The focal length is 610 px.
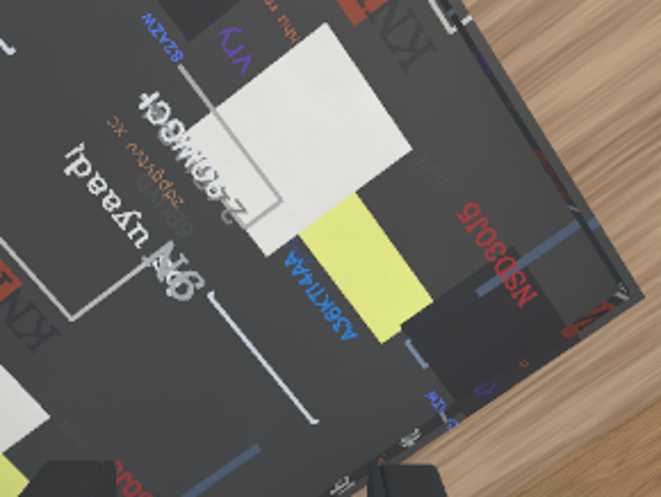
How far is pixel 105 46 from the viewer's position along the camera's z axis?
19.6 centimetres

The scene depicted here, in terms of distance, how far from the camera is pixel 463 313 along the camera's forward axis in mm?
218

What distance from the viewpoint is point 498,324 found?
22.0cm

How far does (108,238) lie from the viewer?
0.679 feet

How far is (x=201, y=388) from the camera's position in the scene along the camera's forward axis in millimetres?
219

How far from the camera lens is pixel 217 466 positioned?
8.84 inches

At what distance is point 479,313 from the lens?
21.8 centimetres
